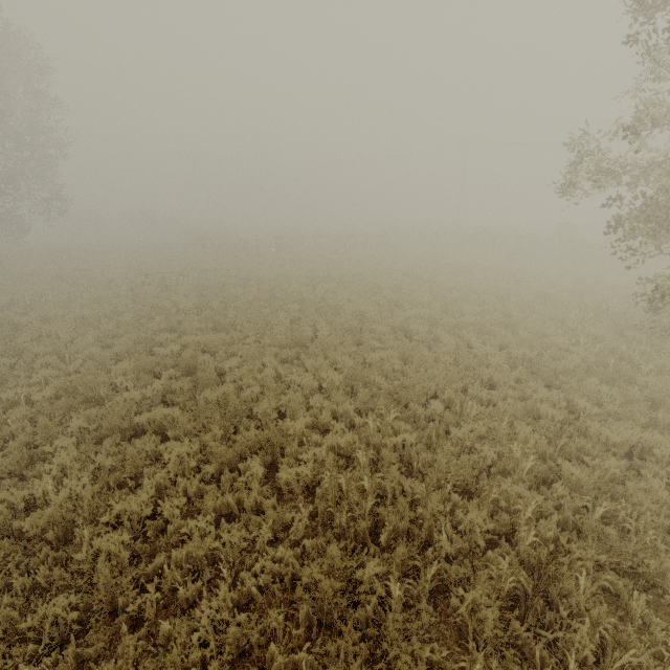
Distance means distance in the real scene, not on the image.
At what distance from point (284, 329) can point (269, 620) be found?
9.20m

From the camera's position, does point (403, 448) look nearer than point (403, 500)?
No

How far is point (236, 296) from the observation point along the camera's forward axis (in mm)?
17484

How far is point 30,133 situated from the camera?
2481 centimetres

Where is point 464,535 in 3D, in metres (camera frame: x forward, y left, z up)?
(5.15, -1.99, -3.08)

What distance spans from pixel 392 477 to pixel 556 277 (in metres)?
19.0

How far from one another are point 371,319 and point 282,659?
1031 cm

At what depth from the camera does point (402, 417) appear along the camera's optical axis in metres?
7.61

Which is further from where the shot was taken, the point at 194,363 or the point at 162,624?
the point at 194,363

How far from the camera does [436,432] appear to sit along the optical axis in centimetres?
653

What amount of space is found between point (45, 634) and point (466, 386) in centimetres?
900

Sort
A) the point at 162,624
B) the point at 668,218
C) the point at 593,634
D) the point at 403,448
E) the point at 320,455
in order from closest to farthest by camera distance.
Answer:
the point at 593,634 → the point at 162,624 → the point at 320,455 → the point at 403,448 → the point at 668,218

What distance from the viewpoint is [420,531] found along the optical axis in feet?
16.3

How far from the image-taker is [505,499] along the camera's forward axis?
17.4ft

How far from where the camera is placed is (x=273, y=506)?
5590 millimetres

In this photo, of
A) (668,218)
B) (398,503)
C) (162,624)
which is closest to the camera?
(162,624)

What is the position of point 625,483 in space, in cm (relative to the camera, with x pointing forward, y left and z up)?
(562, -487, -249)

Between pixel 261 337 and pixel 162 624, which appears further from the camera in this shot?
pixel 261 337

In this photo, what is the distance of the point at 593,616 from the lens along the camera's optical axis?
3.53 metres
